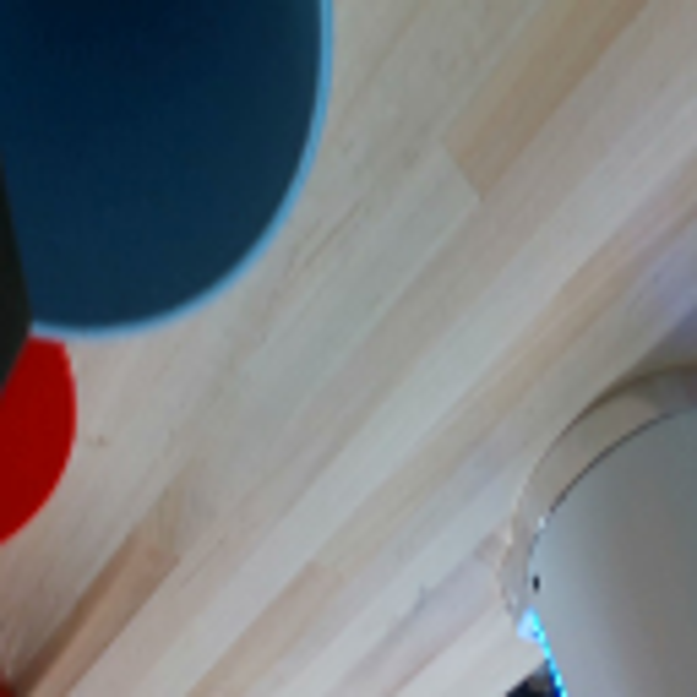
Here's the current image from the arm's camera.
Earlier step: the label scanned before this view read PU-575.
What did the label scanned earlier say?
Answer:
It read PU-575.
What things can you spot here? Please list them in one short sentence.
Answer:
I can see a blue round-rimmed item, a red rounded item, a grey rounded item with a blue glow, and a dark shape at the left edge.
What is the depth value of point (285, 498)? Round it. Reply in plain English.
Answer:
The camera is separated from point (285, 498) by 34cm.
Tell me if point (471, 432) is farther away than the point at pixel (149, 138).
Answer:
yes
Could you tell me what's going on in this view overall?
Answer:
A close view looks onto a pale surface with diagonal strips. A dark blue item with a lighter blue rounded rim fills the upper left, with part of something red below it. At the lower right is a rounded grey item with a small bright blue glow at its edge.
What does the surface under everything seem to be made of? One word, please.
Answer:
Wood
